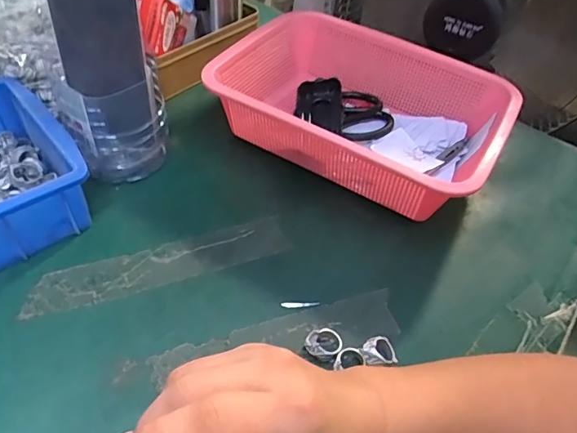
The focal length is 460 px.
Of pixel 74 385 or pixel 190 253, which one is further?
pixel 190 253

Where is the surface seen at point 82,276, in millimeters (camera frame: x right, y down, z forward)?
(-177, 52, 392)

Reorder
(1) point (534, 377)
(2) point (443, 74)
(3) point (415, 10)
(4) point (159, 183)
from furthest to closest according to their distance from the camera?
(3) point (415, 10) → (2) point (443, 74) → (4) point (159, 183) → (1) point (534, 377)

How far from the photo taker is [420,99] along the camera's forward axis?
56.5 centimetres

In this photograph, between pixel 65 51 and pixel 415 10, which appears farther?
pixel 415 10

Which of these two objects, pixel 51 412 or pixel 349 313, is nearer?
pixel 51 412

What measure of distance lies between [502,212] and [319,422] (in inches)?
14.77

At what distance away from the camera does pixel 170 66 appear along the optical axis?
0.549m

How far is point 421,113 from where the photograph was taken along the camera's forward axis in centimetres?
57.5

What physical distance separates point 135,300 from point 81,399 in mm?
85

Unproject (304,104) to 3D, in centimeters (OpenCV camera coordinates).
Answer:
(1.8, -13.0, 53.5)

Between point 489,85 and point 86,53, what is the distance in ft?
1.351

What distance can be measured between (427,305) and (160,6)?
41.3 centimetres

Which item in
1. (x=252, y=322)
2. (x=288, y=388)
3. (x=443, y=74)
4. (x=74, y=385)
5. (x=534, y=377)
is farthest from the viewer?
(x=443, y=74)

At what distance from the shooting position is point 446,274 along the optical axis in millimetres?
434

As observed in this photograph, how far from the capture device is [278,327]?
14.91 inches

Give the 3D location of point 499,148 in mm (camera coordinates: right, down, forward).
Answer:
(190, -62, 414)

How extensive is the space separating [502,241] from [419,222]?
89 millimetres

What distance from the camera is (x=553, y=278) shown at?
1.450 feet

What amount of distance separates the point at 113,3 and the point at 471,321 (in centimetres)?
41.4

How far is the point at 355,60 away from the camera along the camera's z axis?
22.96 inches

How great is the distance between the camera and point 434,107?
0.558 meters

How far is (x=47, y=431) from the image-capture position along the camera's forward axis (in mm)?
309
